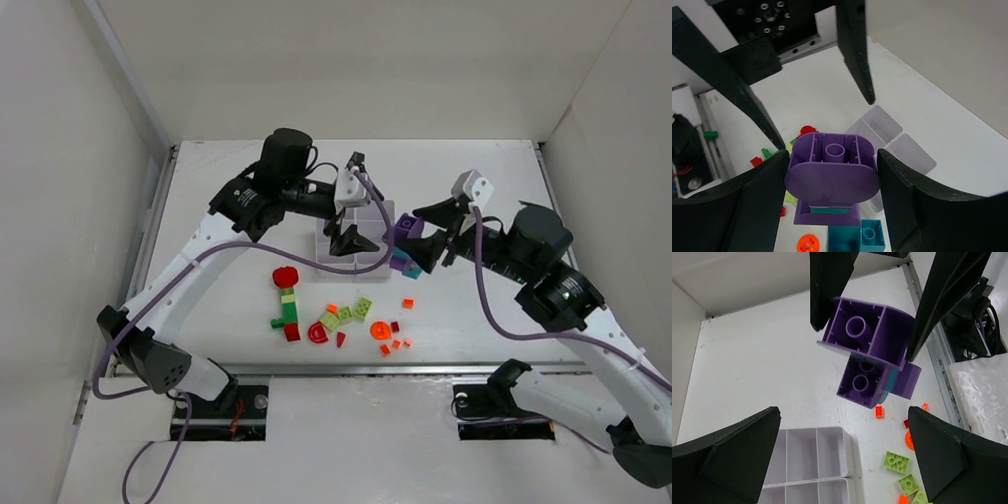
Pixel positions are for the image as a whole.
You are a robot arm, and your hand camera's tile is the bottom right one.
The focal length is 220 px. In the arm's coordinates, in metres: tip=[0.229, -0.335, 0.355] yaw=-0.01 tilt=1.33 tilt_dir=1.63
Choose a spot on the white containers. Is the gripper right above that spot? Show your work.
White containers: at (810, 473)
Spot straight below the gripper: (886, 461)
Gap right in the picture ≈ -0.164 m
Gap up in the picture ≈ -0.021 m
Picture right, in the arm's axes = (cos(yaw), sin(yaw)) = (cos(-0.01), sin(-0.01)) = (1.000, -0.010)
Picture up, in the arm's axes = (-sin(yaw), cos(yaw)) = (0.010, 1.000)
Move = gap right * picture right + gap up * picture up = -0.164 * (1.000, -0.010) + (-0.021) * (0.010, 1.000) = (-0.164, -0.019) m
Goal = tip + move = (0.229, -0.335) + (-0.164, -0.019) = (0.065, -0.354) m
Length of the move = sqrt((-0.164)^2 + (-0.019)^2) = 0.165 m
Lined up (within 0.02 m)? 0.165 >= 0.02, so no
